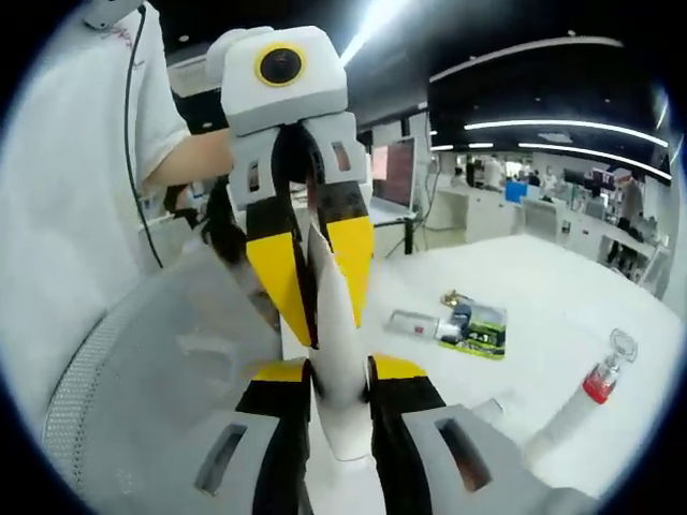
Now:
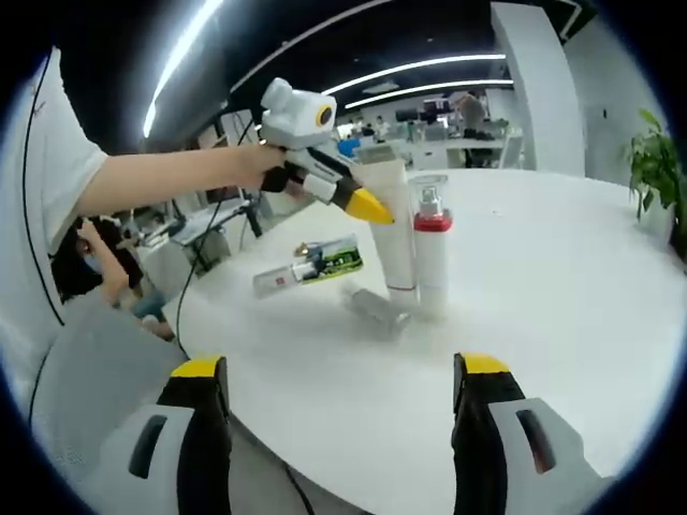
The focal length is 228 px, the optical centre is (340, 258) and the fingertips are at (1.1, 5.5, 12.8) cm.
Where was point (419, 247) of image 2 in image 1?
[572, 402]
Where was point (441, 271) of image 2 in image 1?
[569, 432]
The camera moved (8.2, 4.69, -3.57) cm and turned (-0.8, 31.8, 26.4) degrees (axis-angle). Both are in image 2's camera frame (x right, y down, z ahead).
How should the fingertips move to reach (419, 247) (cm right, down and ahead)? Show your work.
Match in image 1: (572, 402)
Lens distortion: too large to triangulate
Estimated depth ≈ 22.5 cm
Right of the camera ≈ 8.1 cm
Down from the camera ≈ -1.2 cm
Offset = (right, down, depth) - fingertips = (8.1, -1.2, 22.5) - (1.1, 5.5, 12.8) = (7.0, -6.7, 9.7) cm
Between the fingers? no
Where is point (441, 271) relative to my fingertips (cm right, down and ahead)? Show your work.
Match in image 1: (569, 432)
Lens distortion: too large to triangulate
Estimated depth ≈ 22.2 cm
Right of the camera ≈ 10.6 cm
Down from the camera ≈ 1.4 cm
Offset = (right, down, depth) - fingertips = (10.6, 1.4, 22.2) - (1.1, 5.5, 12.8) = (9.5, -4.1, 9.4) cm
Between the fingers? no
